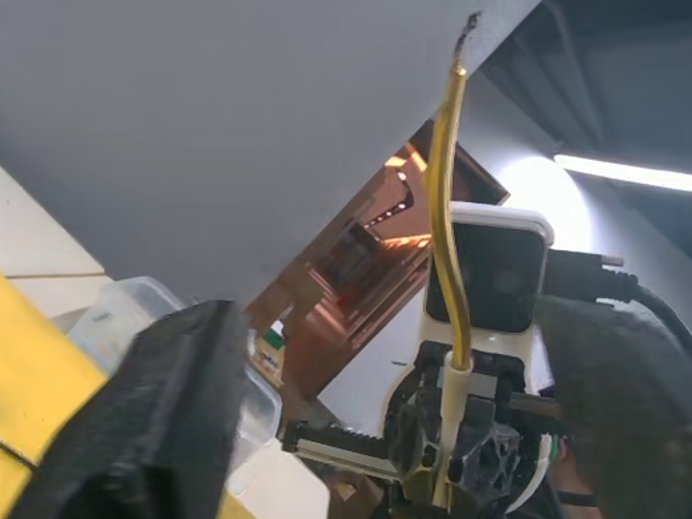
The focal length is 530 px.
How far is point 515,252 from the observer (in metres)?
0.184

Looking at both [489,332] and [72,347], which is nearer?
[489,332]

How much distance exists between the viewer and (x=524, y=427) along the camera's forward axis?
0.543 feet

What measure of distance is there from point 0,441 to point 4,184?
46.0 centimetres

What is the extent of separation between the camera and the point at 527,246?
0.182 m

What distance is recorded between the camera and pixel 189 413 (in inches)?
2.55

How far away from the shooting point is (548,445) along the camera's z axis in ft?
0.575

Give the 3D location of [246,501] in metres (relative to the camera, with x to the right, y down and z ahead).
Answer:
(-0.091, 0.221, 0.472)

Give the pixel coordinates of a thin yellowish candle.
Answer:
[446,218]

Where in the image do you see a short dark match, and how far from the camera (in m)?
(11, 450), 0.270 m

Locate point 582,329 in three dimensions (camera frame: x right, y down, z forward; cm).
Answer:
(3.9, 1.1, 8.6)

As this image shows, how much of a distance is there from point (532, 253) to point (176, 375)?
145 millimetres

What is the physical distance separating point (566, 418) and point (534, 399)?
8.1 centimetres

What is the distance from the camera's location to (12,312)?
15.06 inches

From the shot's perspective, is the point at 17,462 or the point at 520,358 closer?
the point at 520,358

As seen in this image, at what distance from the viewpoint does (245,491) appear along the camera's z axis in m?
0.487

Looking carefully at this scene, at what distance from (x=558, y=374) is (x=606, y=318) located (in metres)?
0.014

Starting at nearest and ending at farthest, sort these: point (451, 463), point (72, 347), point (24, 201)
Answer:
point (451, 463), point (72, 347), point (24, 201)

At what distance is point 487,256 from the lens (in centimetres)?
18.8
